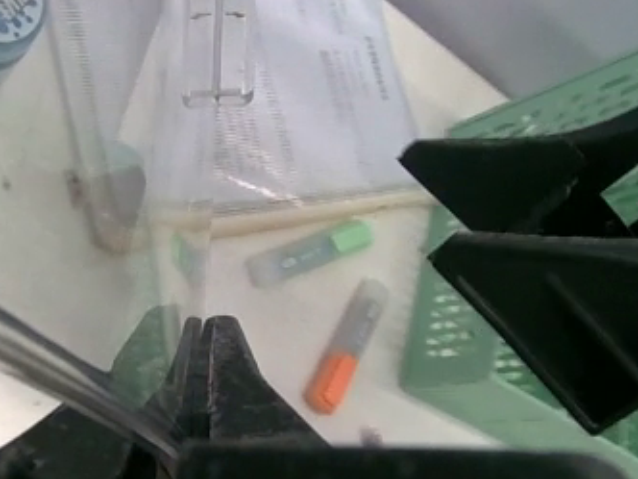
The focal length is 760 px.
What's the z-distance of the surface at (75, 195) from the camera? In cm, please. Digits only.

46.0

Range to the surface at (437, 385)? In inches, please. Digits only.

23.4

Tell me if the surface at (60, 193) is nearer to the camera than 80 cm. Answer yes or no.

yes

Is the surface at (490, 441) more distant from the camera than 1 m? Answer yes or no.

no

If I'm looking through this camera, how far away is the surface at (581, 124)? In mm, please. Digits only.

615

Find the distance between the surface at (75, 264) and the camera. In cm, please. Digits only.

45.1

